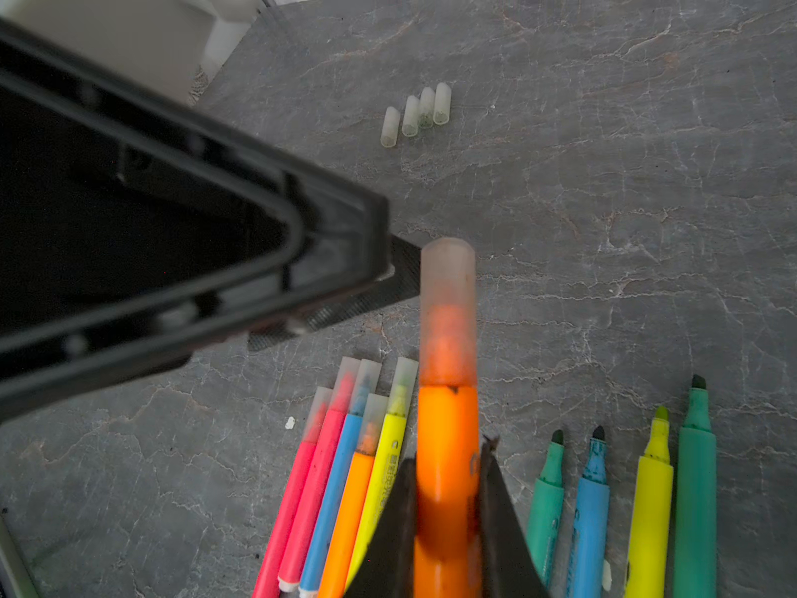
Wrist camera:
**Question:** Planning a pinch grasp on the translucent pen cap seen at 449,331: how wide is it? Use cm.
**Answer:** roughly 1.4 cm

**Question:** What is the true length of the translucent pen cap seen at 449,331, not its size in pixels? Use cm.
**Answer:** roughly 3.6 cm

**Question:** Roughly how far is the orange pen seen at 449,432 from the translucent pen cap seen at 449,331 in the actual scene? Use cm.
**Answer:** roughly 2.2 cm

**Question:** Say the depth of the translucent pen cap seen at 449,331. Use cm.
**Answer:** roughly 8.4 cm

